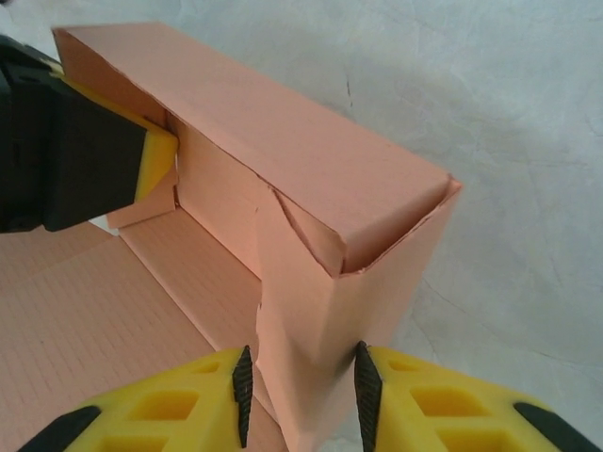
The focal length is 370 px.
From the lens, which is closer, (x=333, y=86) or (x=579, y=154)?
(x=579, y=154)

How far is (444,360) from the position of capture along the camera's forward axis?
16.2 cm

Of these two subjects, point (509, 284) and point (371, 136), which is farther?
point (509, 284)

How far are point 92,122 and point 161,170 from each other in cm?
4.3

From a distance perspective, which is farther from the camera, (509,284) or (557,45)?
(557,45)

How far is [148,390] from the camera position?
6.8cm

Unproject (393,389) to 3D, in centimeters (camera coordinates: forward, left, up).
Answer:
(6.7, -1.7, -2.9)

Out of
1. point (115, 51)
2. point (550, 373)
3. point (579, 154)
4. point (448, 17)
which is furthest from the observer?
point (448, 17)

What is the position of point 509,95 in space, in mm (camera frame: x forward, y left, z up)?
(188, -109, 68)

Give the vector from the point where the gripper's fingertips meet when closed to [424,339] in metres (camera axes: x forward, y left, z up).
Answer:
(0.074, -0.056, -0.016)

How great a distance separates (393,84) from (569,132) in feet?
0.297

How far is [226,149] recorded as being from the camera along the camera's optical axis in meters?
0.082

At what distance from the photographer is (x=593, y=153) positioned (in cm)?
16.9

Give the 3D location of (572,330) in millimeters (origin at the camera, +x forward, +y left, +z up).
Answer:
(152, -114, -43)

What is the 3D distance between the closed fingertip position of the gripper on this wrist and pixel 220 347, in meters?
0.081

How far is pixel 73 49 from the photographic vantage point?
0.454 feet

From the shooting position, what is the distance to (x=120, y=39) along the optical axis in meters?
0.133

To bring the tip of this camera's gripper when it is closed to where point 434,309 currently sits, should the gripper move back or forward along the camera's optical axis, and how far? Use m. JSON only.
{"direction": "forward", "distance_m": 0.077}

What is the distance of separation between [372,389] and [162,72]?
10.6 centimetres

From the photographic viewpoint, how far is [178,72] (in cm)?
11.5

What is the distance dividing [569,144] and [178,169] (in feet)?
0.641

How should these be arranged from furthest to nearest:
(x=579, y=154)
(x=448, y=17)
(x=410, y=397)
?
1. (x=448, y=17)
2. (x=579, y=154)
3. (x=410, y=397)

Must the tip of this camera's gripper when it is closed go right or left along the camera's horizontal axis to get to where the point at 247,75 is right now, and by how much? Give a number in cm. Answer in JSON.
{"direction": "left", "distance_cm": 1.7}

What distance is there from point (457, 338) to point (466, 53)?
5.98 inches

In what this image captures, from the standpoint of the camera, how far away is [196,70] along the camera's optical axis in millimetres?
118

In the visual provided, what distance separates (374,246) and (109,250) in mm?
164

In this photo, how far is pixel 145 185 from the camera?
0.175 metres
